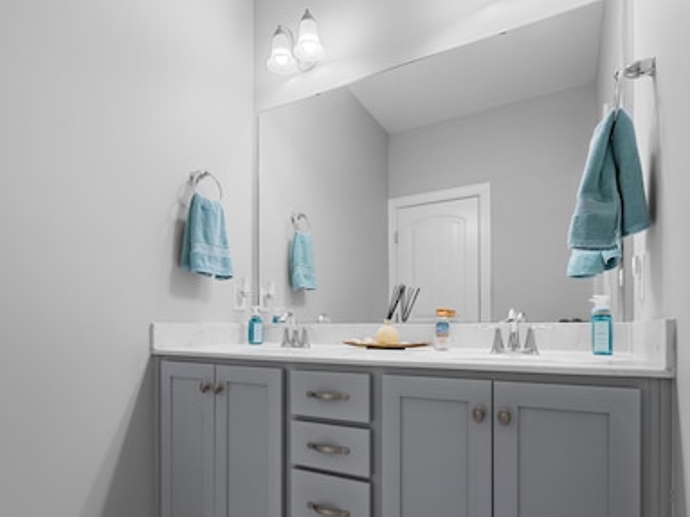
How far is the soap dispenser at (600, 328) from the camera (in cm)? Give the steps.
Endpoints: (602, 294), (601, 355)
Real size ≈ 17.6 cm
Size in the image = √((602 - 601)² + (355 - 294)²) = 61 px
Focal length ≈ 440 px
Distance = focal length × real size / size in the image = 440 × 17.6 / 61 = 127.0 cm
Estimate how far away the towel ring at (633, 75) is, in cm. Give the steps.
Endpoints: (614, 92), (656, 58)
Real size ≈ 12.9 cm
Size in the image = √((656 - 614)² + (92 - 58)²) = 54 px
Distance = focal length × real size / size in the image = 440 × 12.9 / 54 = 105.1 cm
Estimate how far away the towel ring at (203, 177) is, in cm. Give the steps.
Endpoints: (188, 185), (222, 185)
Real size ≈ 14.1 cm
Size in the image = 222 - 188 = 34 px
Distance = focal length × real size / size in the image = 440 × 14.1 / 34 = 182.5 cm
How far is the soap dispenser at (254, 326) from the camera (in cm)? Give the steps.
Endpoints: (255, 307), (255, 345)
Real size ≈ 17.1 cm
Size in the image = 345 - 307 = 38 px
Distance = focal length × real size / size in the image = 440 × 17.1 / 38 = 198.0 cm
